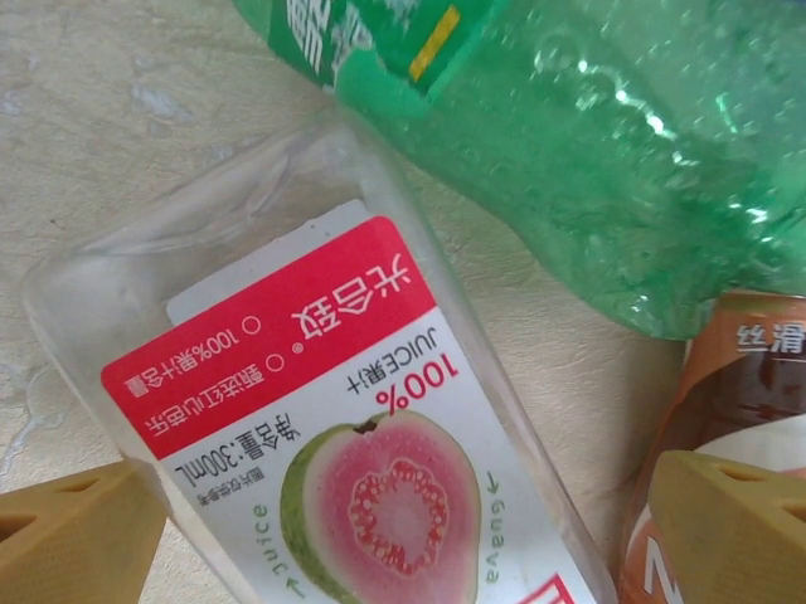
If the camera pans right, does the crumpled green bottle located at [630, 164] leave the frame later or earlier than whatever is at the centre right now?

later

If we keep only the pixel columns to the right of the crumpled green bottle located at [630, 164]'s center, is the guava juice bottle located at [364, 453]'s center kept?

no

In the camera image, the guava juice bottle located at [364, 453] is absent from which side of the brown-labelled bottle located at [743, 378]: left or right?

right

If both were the same real size, which would look bigger in the photo: the brown-labelled bottle located at [743, 378] or the crumpled green bottle located at [630, 164]?

the crumpled green bottle

